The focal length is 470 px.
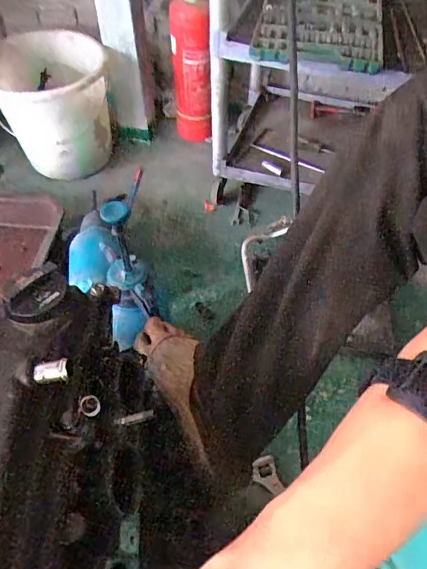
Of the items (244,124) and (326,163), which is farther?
(244,124)

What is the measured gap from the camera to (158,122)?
1.527 m

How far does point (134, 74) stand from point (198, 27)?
0.761ft

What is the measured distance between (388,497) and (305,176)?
1158mm

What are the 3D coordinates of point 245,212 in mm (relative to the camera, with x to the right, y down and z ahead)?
(97, -214, 1384)

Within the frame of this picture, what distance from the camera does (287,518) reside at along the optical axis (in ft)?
0.793

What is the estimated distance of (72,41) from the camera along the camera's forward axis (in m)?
1.321

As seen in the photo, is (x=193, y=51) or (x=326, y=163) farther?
(x=326, y=163)

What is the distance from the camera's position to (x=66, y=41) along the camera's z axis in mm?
1326

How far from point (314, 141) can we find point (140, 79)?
0.550 metres

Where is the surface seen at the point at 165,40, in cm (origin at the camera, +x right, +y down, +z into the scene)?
(-14.0, -71.4, 137.5)

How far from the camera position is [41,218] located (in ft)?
4.070

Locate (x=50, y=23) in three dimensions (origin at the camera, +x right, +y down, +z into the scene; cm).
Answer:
(-51.5, -82.6, 150.8)

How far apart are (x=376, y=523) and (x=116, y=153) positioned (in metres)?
1.388

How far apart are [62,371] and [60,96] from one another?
96.2 centimetres

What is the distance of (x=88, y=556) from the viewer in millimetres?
343

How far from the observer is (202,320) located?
3.709 ft

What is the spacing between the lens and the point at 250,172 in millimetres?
1323

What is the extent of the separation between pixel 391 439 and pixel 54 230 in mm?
1132

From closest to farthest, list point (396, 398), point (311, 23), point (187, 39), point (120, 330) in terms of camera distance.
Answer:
point (396, 398)
point (120, 330)
point (311, 23)
point (187, 39)

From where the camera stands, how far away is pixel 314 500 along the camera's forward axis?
24.2 centimetres

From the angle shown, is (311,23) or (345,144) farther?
(345,144)

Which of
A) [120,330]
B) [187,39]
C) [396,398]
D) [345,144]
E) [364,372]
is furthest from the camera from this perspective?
[345,144]
